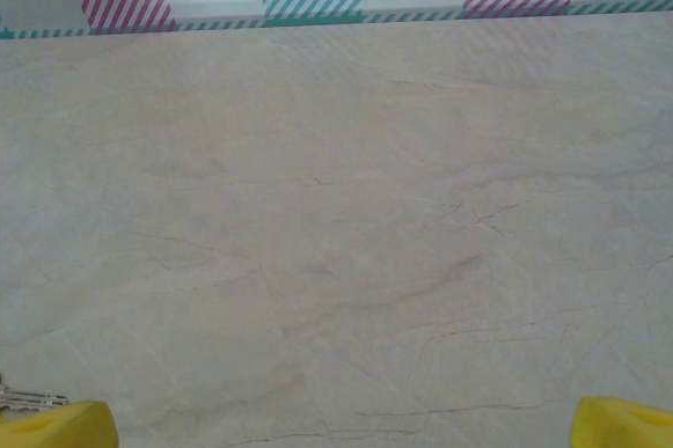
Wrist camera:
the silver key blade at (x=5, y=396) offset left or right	13.5 cm left
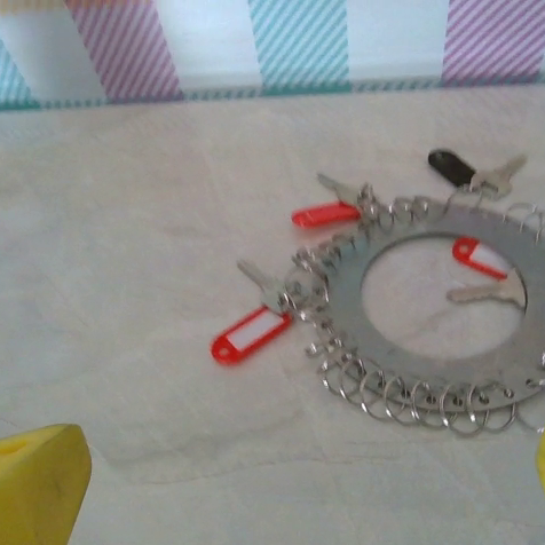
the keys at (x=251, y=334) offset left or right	3.1 cm left
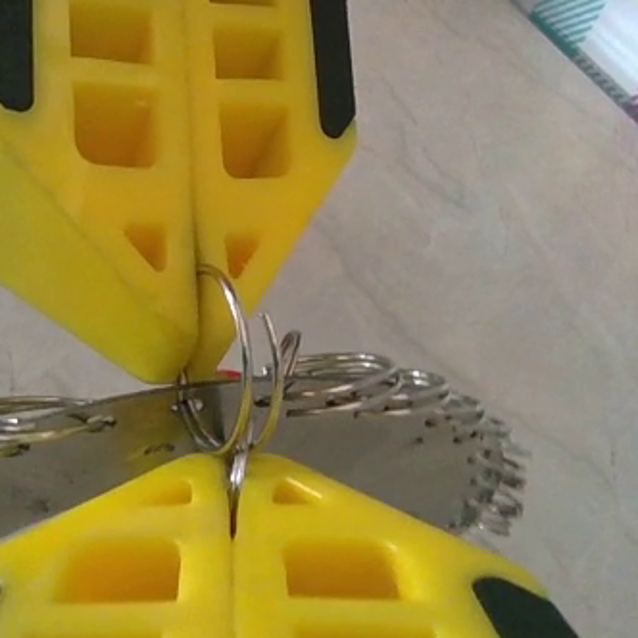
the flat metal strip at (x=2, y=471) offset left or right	3.2 cm left
